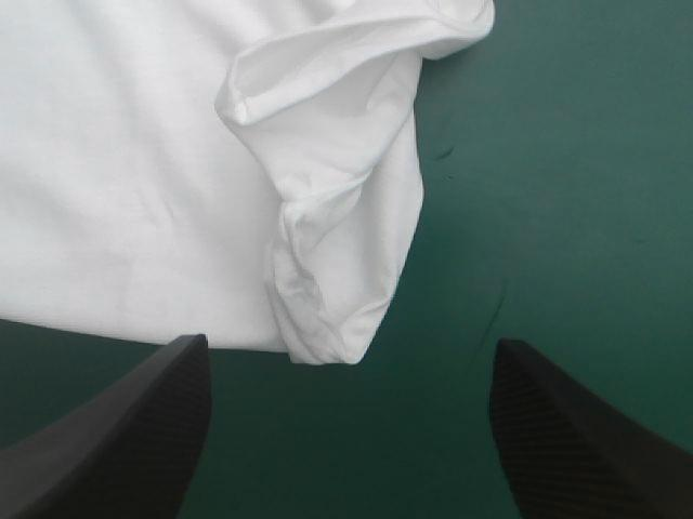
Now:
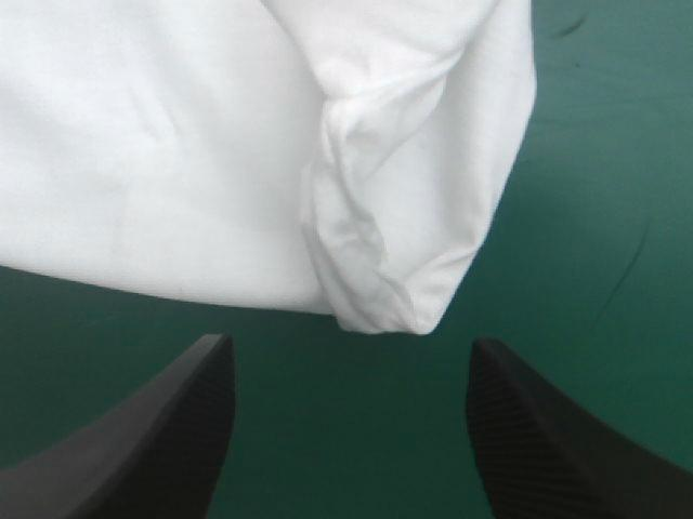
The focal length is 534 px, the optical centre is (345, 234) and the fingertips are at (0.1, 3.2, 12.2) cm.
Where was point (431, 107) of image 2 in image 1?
[352, 205]
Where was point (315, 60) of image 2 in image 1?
[276, 178]
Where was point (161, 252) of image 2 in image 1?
[157, 308]
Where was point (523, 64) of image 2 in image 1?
[413, 177]
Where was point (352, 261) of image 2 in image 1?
[300, 306]
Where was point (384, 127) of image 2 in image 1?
[320, 218]
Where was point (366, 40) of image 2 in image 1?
[308, 166]
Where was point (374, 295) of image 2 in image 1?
[315, 332]
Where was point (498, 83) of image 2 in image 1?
[397, 190]
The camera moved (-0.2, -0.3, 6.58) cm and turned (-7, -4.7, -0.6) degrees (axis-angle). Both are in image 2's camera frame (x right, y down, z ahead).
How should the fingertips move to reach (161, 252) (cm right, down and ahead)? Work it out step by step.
Match in image 1: (157, 308)
Lens distortion: small
Without the rotation = (157, 308) rotated by (7, 4.7, 0.6) degrees = (206, 240)
Parallax in x = 206 - 161 = 45 px
Pixels from centre = 206 - 345 = -139 px
Depth = (focal length * move right - pixels from centre * move ahead) / parallax = (534 * (-0.2) - (-139) * 6.58) / 45 = (-106.8 - (-914.62)) / 45 = 807.82 / 45 = 18.0 cm
Right of the camera = (x - centre x) * depth / focal length = (161 - 345) * 18.0 / 534 = -6.2 cm
Down from the camera = (y - centre y) * depth / focal length = (252 - 234) * 18.0 / 534 = 0.6 cm
From the fingertips = (right, down, depth) - fingertips = (-6.2, 0.6, 18.0) - (0.1, 3.2, 12.2) = (-6.3, -2.6, 5.8) cm
Is that point where the fingertips would close? no
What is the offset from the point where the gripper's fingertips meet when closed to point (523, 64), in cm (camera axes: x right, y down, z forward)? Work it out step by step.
Match in image 1: (413, 177)
Lens distortion: small
Without the rotation = (413, 177) rotated by (7, 4.7, 0.6) degrees = (461, 109)
Parallax in x = 461 - 523 = -62 px
Pixels from centre = 461 - 345 = 116 px
Depth = (focal length * move right - pixels from centre * move ahead) / parallax = (534 * (-0.2) - 116 * 6.58) / (-62) = (-106.8 - 763.28) / (-62) = -870.08 / (-62) = 14.0 cm
Right of the camera = (x - centre x) * depth / focal length = (523 - 345) * 14.0 / 534 = 4.7 cm
Down from the camera = (y - centre y) * depth / focal length = (64 - 234) * 14.0 / 534 = -4.5 cm
From the fingertips = (right, down, depth) - fingertips = (4.7, -4.5, 14.0) - (0.1, 3.2, 12.2) = (4.6, -7.7, 1.8) cm
Is that point where the fingertips would close? no
